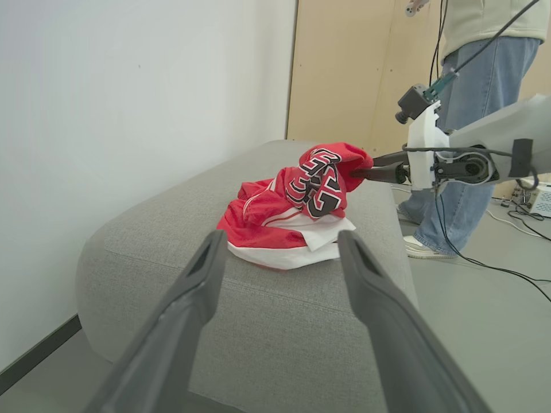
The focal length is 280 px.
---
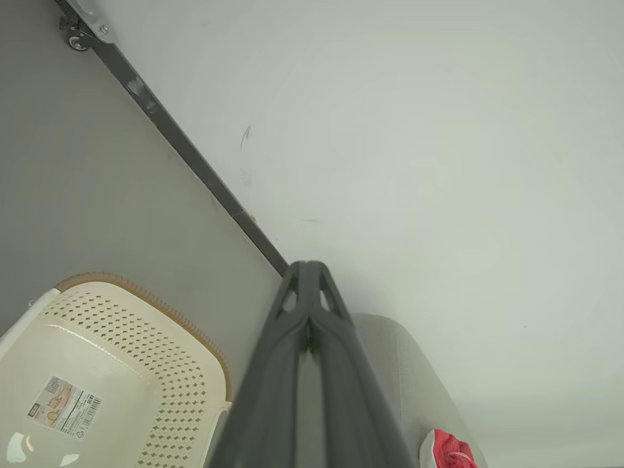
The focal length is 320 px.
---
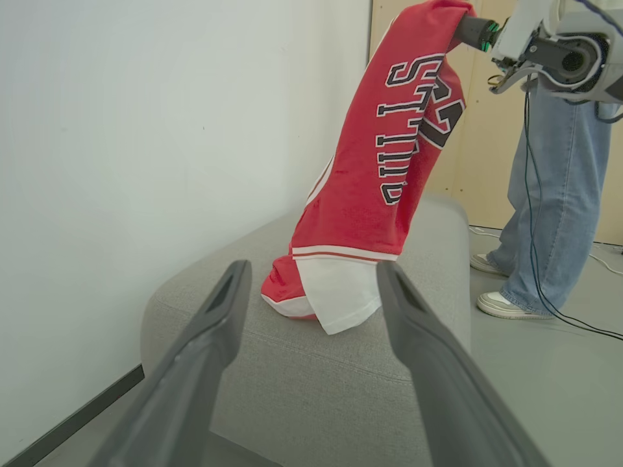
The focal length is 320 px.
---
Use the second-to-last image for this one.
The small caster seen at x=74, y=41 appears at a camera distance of 0.623 m.
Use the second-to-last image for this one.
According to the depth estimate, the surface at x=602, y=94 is 0.581 m from the camera.
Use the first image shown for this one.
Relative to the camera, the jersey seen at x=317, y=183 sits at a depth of 0.382 m.
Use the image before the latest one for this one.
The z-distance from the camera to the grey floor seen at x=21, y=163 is 0.483 m.
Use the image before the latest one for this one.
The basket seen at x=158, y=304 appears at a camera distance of 0.426 m.
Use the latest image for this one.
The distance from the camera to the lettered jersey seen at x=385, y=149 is 0.378 m.
